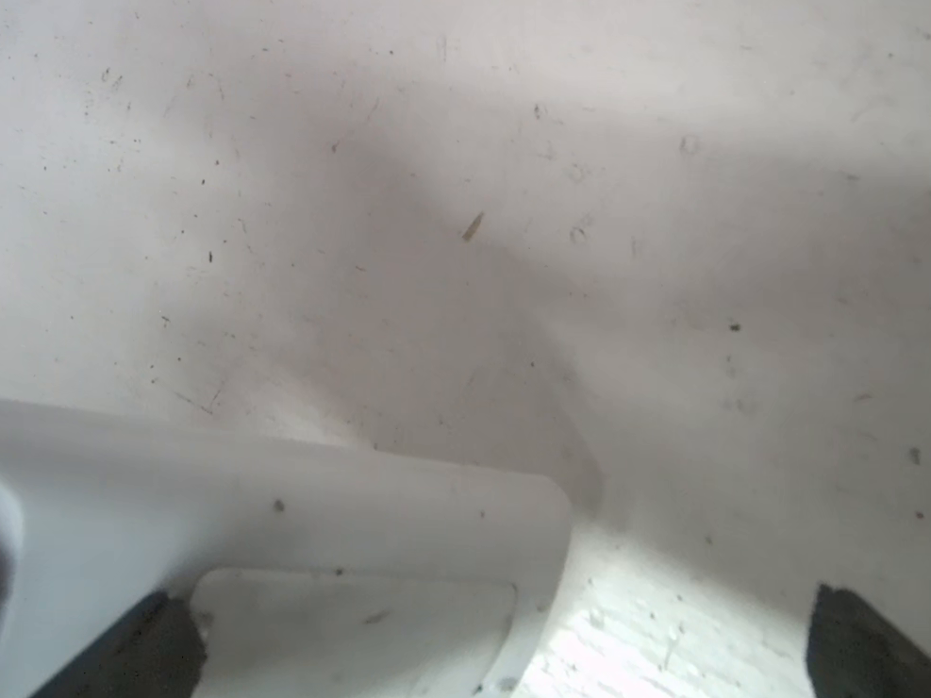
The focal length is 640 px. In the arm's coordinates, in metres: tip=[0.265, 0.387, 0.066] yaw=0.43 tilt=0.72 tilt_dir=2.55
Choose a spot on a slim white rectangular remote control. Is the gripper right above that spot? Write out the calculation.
Slim white rectangular remote control: pixel (239, 489)
Spot straight below the gripper: (600, 526)
Error right in the picture ~ -0.038 m
Error up in the picture ~ 0.018 m
Picture right, in the arm's axes = (cos(yaw), sin(yaw)) = (cos(0.43), sin(0.43)) = (0.909, 0.417)
Picture up, in the arm's axes = (-sin(yaw), cos(yaw)) = (-0.417, 0.909)
Move = error right * picture right + error up * picture up = -0.038 * (0.909, 0.417) + 0.018 * (-0.417, 0.909) = (-0.042, 0.001) m
Target = tip + move = (0.265, 0.387) + (-0.042, 0.001) = (0.223, 0.388) m
Distance to move = sqrt((-0.042)**2 + 0.001**2) = 0.042 m
Lined up (within 0.02 m)? 0.042 >= 0.02, so no
